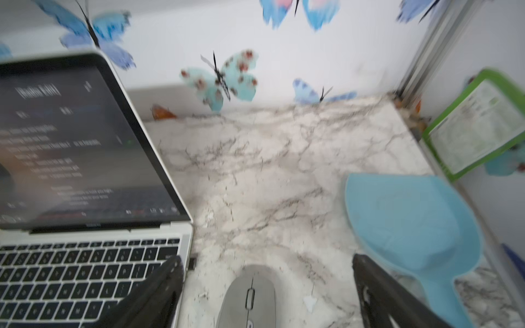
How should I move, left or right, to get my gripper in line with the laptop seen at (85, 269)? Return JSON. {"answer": "left"}
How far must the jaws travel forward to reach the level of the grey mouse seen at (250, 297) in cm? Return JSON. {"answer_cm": 5.6}
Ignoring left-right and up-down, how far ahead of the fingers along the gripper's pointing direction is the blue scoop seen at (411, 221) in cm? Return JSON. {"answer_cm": 11.6}
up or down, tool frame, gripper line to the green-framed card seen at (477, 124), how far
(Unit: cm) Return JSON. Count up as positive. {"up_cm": 1.2}
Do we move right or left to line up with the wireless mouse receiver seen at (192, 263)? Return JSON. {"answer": "left"}
